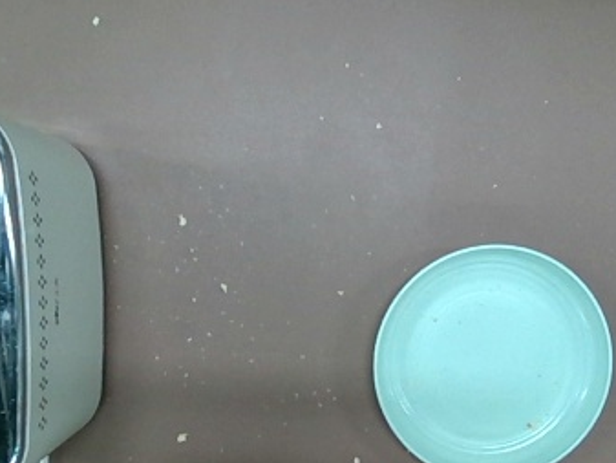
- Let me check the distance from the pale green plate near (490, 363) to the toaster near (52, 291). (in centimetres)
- 35.1cm
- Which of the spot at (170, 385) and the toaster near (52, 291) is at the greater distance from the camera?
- The spot at (170, 385) lies farther out.
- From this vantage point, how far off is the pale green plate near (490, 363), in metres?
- About 0.587m from the camera.
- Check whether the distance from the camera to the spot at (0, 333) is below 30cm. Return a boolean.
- False
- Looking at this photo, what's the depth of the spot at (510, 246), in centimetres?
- I'd say 57.6cm.
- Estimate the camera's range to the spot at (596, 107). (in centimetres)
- It's about 59.4cm away.
